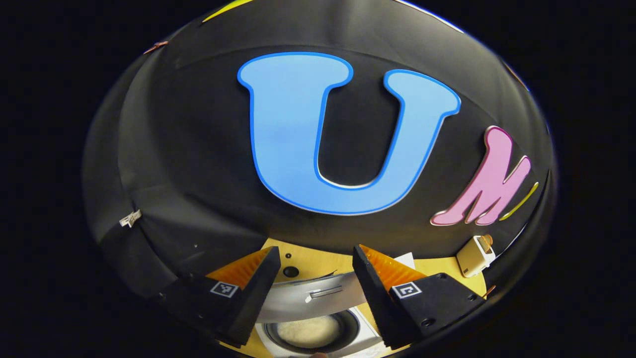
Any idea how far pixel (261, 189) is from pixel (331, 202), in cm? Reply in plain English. distance from pixel (261, 189) to pixel (331, 202) is roughly 14.7 centimetres
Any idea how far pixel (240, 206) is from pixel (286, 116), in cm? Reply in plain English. distance from pixel (240, 206) to pixel (286, 116) is roughly 28.1 centimetres
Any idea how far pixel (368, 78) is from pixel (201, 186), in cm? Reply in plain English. distance from pixel (368, 78) to pixel (201, 186) is roughly 45.5 centimetres
